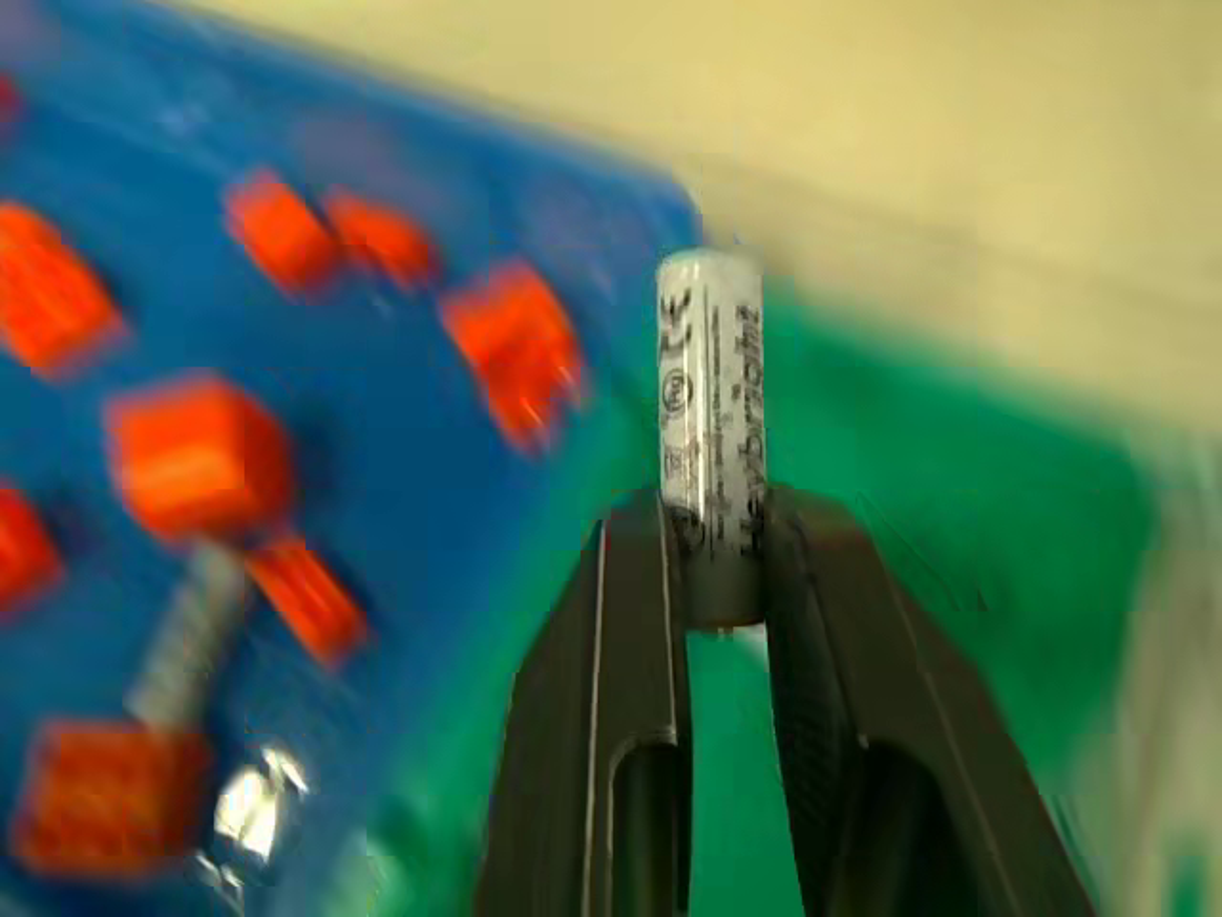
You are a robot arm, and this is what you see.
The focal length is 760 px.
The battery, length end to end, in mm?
~49 mm
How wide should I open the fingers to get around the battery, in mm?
~13 mm
